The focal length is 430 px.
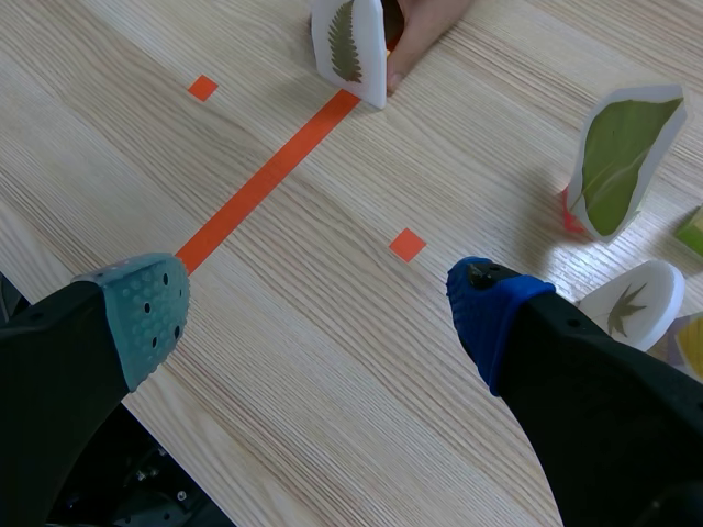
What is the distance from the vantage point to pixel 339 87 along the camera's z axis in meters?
0.36

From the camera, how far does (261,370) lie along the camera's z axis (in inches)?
11.55

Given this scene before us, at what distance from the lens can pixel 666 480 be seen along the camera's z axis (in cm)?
6.1

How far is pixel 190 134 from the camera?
0.35 metres

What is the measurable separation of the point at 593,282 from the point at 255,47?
0.34 m

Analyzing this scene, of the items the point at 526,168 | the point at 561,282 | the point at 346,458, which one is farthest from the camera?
the point at 526,168

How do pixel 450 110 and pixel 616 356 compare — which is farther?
pixel 450 110

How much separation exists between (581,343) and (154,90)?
1.288ft

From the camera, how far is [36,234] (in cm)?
32.6

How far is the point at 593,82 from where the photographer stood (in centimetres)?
35.9

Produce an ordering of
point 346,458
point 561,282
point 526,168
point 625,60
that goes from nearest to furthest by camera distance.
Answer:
point 346,458 < point 561,282 < point 526,168 < point 625,60

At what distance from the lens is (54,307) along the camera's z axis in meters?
0.09

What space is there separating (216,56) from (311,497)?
14.10 inches

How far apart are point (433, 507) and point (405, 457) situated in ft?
0.11

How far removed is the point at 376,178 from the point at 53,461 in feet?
0.93

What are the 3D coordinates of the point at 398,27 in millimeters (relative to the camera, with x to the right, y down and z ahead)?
(35, -205, 374)

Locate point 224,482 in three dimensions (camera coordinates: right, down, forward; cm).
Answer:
(-8.6, 14.2, 27.2)

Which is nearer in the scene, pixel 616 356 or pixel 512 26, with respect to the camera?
pixel 616 356

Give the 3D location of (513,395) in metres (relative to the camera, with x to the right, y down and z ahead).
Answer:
(0.037, 0.032, 0.102)

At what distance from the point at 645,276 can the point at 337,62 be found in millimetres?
257

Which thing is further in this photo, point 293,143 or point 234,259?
point 293,143

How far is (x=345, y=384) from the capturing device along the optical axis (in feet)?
0.95

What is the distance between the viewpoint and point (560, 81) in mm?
361
